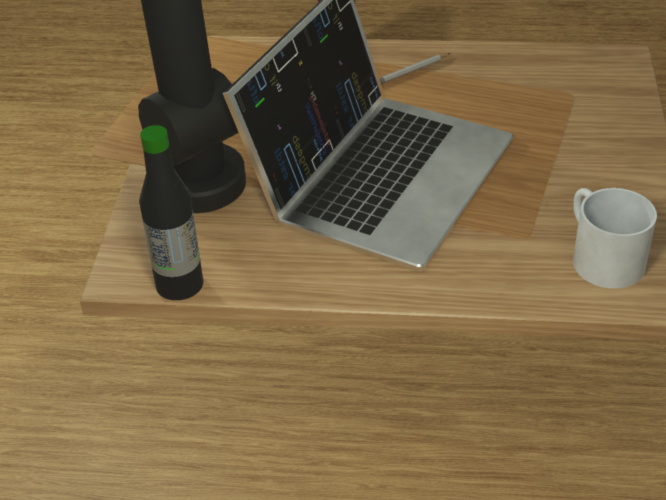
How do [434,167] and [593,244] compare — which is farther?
[434,167]

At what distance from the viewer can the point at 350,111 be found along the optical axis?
157.1 centimetres

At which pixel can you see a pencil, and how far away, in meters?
[412, 68], 1.712 meters

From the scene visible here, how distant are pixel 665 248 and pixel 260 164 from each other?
1.720 ft

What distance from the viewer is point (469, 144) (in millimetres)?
1555

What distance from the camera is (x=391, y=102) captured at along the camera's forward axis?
5.376 feet

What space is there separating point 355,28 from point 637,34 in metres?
1.913

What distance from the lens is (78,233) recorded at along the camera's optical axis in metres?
2.666

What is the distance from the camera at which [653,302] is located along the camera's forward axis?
133.1cm

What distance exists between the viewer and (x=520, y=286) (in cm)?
135.9

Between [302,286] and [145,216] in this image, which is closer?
[145,216]

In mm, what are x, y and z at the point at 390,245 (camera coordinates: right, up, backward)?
(73, 6, -1403)

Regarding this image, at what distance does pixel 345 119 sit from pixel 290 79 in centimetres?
13.6

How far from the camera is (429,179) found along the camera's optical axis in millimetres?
1500

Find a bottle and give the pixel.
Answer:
(168, 221)

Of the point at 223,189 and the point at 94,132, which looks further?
the point at 94,132

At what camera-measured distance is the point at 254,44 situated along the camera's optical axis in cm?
179.3

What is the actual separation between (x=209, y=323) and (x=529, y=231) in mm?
1140

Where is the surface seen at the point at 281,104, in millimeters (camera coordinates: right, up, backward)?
(-67, 189, -1439)
